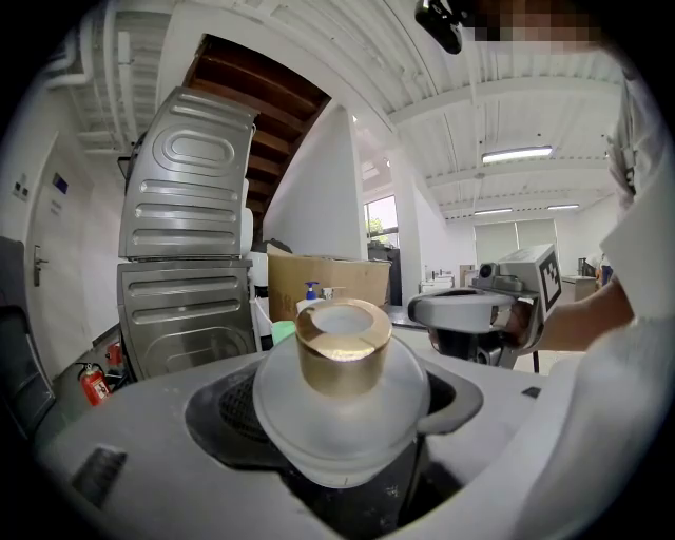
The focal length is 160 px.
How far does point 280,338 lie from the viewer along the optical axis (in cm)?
38.0

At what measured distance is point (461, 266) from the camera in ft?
17.163

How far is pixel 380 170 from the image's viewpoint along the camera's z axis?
2.992 metres

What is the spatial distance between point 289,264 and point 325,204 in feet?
2.898

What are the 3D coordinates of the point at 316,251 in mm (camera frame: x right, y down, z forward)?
(-202, -179, 1507)

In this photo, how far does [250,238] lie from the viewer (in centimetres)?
68.6

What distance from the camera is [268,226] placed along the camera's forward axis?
7.113ft

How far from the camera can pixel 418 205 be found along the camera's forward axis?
1.739 m

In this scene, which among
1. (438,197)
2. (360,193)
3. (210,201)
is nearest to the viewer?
(210,201)

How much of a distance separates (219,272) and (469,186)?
4829 millimetres

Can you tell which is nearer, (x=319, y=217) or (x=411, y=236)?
(x=319, y=217)

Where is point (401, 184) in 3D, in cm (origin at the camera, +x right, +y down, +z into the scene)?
(78.2, -106.9, 175.3)

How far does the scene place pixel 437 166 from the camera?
2464 mm

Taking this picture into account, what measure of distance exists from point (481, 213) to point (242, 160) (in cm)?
658.7

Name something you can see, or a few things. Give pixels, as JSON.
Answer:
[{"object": "window", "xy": [379, 225]}, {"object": "bottle", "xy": [340, 391]}]

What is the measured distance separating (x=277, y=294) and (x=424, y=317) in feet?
2.717

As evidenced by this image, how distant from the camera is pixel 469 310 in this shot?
11.5cm
